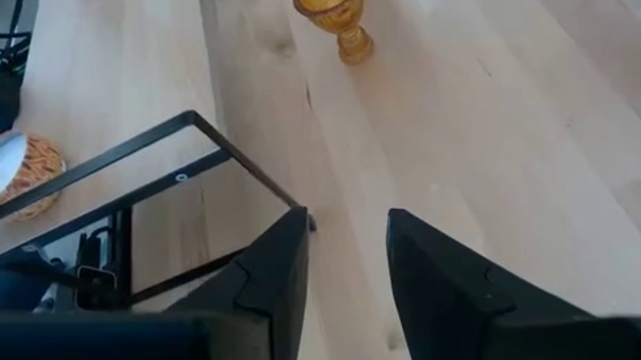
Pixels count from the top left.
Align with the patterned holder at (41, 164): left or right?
left
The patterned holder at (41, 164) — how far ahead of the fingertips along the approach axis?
171 mm
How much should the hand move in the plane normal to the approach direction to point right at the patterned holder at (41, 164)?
left: 195 mm, down: 52 mm
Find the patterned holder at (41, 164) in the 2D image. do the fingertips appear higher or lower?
lower
